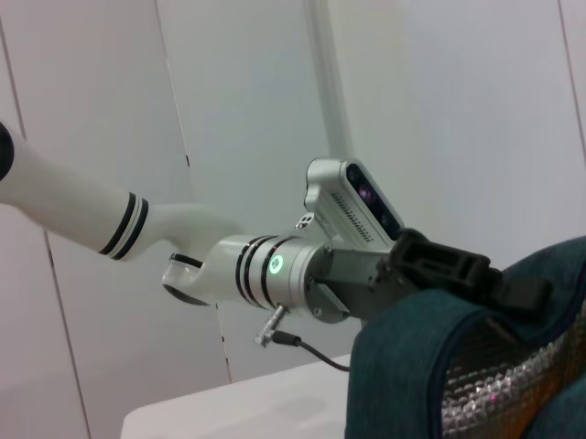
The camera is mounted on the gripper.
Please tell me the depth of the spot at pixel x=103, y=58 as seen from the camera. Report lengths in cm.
The distance between the lens and the spot at pixel x=103, y=58 is 140.3 cm.
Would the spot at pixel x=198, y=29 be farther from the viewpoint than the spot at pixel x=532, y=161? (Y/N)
Y.
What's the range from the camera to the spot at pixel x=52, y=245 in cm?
From where the picture was taken, the spot at pixel x=52, y=245 is about 142.3 cm away.
